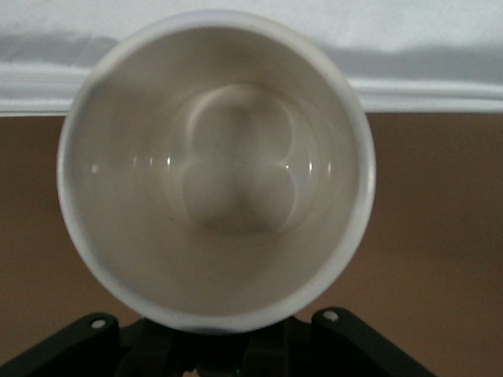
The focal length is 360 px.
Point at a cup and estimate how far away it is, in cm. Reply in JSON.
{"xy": [217, 169], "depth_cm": 16.8}
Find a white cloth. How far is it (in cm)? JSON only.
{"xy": [424, 18], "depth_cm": 26.6}
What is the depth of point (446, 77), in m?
0.27
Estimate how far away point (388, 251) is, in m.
0.30
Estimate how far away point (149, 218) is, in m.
0.14
